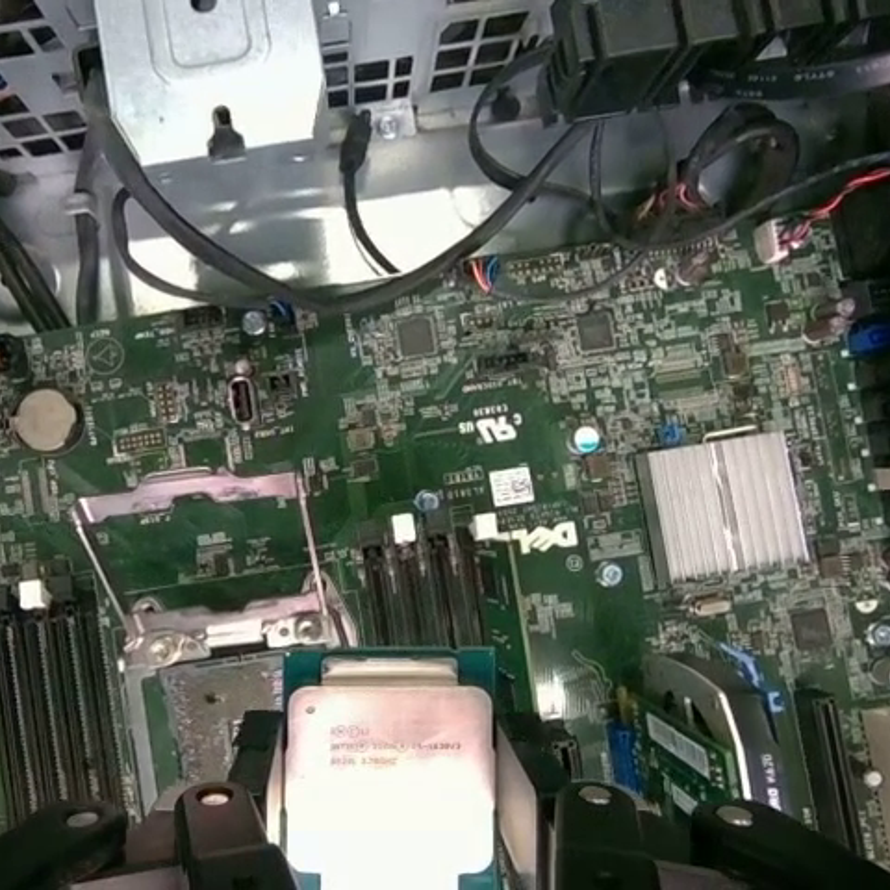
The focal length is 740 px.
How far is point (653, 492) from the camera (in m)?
0.229
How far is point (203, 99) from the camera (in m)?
0.163
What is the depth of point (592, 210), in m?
0.242
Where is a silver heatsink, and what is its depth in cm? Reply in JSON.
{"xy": [722, 499], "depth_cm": 22.7}
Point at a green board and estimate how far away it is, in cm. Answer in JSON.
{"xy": [457, 394], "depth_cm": 24.0}
